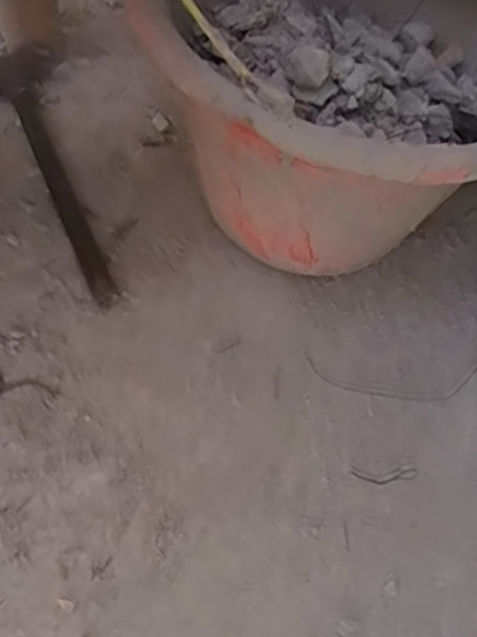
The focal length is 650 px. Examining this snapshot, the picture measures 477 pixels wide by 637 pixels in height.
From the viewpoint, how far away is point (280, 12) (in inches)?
18.63

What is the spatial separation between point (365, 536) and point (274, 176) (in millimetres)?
267

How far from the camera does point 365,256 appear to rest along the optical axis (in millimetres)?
540

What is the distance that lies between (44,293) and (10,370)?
7.4cm

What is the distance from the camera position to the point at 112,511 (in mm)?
478

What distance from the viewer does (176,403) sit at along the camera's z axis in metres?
0.523

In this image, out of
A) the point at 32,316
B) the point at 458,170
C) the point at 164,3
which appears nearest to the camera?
the point at 458,170

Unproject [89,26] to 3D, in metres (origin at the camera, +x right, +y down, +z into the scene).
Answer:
(-0.161, -0.315, 0.706)

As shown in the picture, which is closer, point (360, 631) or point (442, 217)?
point (360, 631)

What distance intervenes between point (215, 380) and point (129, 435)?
3.21 inches

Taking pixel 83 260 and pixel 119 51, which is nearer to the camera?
pixel 83 260

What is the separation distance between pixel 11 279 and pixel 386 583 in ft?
1.274

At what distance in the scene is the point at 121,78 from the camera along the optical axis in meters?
0.669

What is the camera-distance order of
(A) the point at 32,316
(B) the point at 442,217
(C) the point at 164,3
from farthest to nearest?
(B) the point at 442,217, (A) the point at 32,316, (C) the point at 164,3

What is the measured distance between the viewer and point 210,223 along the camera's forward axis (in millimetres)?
590

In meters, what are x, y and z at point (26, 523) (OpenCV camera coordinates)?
(-0.155, 0.149, 0.471)

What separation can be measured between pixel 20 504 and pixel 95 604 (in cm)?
9.1

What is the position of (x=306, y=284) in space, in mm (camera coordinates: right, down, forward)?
(60, -30, 577)

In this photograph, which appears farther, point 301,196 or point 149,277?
point 149,277

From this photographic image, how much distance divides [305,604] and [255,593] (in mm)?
36

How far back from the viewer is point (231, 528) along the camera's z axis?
47.8 centimetres

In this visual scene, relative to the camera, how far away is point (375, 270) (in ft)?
1.928

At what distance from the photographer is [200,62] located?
40.1cm
